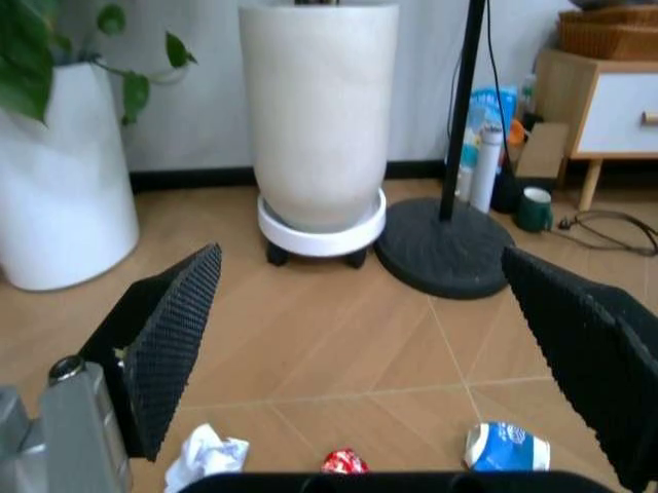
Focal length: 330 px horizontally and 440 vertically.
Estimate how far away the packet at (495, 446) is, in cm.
52.6
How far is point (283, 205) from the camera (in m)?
0.846
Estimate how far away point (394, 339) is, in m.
0.748
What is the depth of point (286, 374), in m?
0.682
